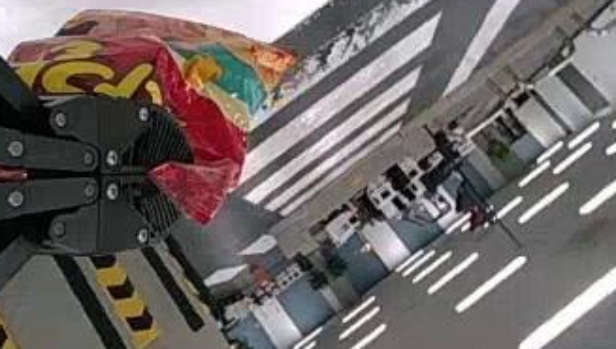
Prompt: How far back from the lens is the spot at pixel (404, 138)?
A. 42.7 ft
B. 21.6 ft
Response: B. 21.6 ft

Prompt: Could you check if the spot at pixel (283, 165) is closer to the camera than 30 ft?
A. Yes
B. No
Response: A. Yes

Prompt: Tell me the distance from the camera to the spot at pixel (515, 244).
A. 39.5 ft
B. 22.8 ft
C. 68.5 ft
Response: B. 22.8 ft

